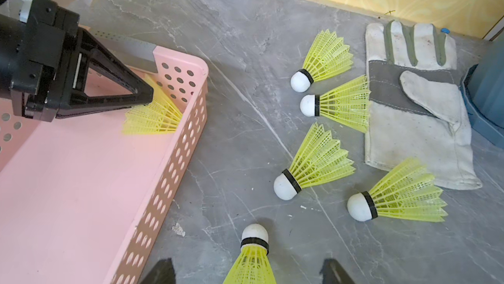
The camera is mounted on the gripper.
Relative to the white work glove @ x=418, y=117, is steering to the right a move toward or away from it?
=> Toward.
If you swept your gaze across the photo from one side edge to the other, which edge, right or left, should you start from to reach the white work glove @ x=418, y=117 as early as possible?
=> Right.
